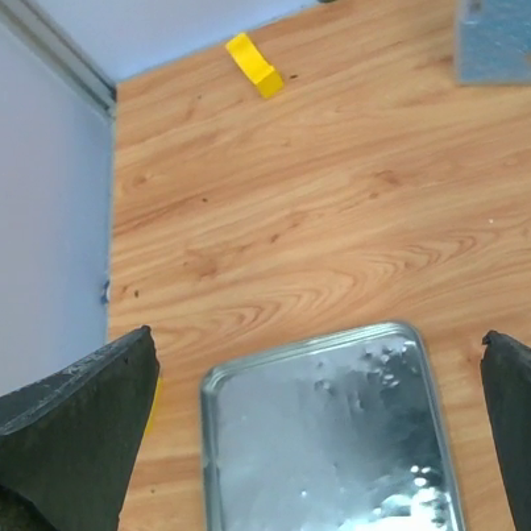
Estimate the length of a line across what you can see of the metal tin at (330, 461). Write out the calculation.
Actual span ≈ 18.9 cm
Edge pixels: (204, 471), (448, 452)
Span in pixels = √((448 − 204)² + (471 − 452)²) = 245 px
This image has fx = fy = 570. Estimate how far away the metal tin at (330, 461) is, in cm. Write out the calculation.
Depth = focal length × actual span / span in pixels = 570 × 18.9 / 245 = 44.0 cm
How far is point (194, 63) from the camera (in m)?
0.641
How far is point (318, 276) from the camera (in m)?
0.484
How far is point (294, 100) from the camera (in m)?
0.568
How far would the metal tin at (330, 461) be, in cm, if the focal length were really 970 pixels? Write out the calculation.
Depth = focal length × actual span / span in pixels = 970 × 18.9 / 245 = 74.8 cm
